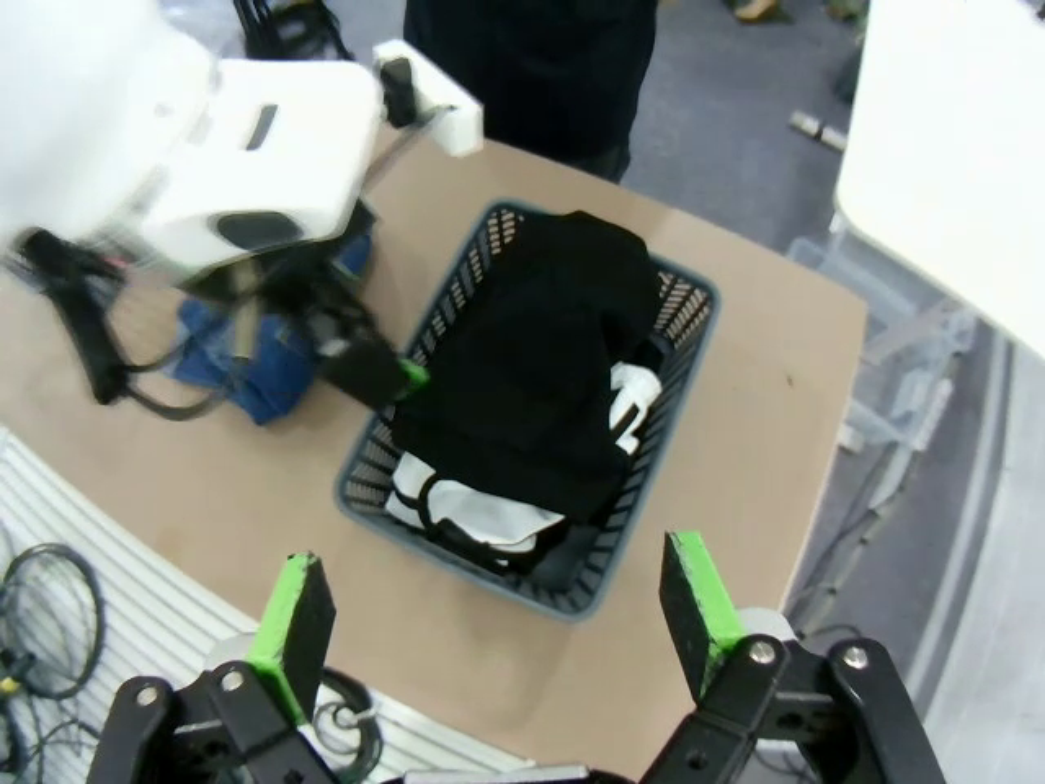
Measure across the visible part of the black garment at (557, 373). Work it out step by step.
Physical size ≈ 22.1 cm
Opposite edges: (480, 489), (644, 243)
Apparent size = √((644 - 480)² + (489 - 243)²) = 296 px
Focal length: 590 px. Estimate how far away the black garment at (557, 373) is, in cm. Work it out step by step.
Distance from the camera = focal length · physical size / apparent size = 590 · 22.1 / 296 = 44.1 cm
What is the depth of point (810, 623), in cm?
135.1
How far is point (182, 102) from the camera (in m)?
0.148
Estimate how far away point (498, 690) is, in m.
0.519
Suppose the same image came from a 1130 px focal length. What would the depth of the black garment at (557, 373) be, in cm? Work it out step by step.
Distance from the camera = focal length · physical size / apparent size = 1130 · 22.1 / 296 = 84.4 cm
